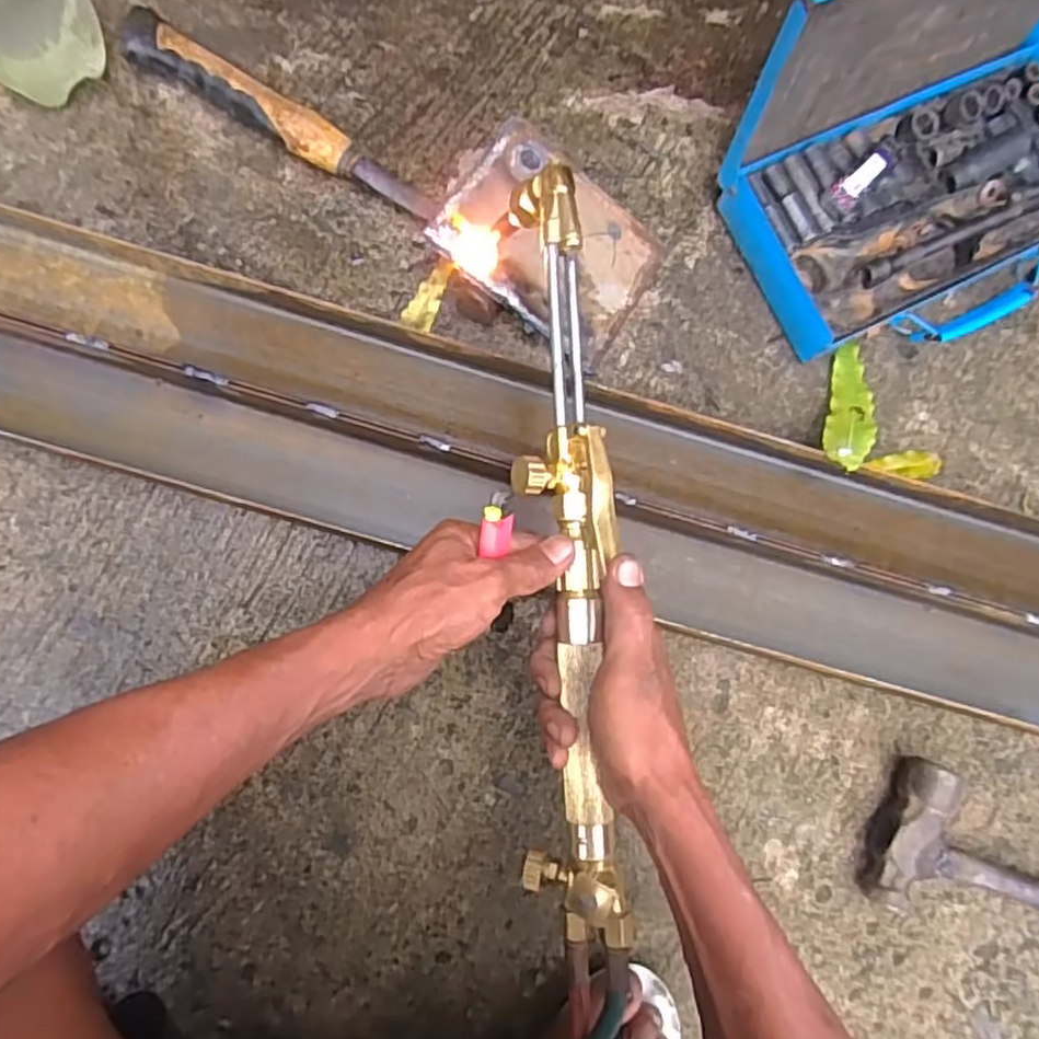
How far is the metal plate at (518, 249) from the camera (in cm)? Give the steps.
Opposite edges: (458, 173), (631, 309)
Physical size ≈ 16.2 cm
Size in the image = √((631 - 458)² + (309 - 173)²) = 220 px
Focal length ≈ 740 px
Depth = focal length × physical size / size in the image = 740 × 16.2 / 220 = 54.5 cm
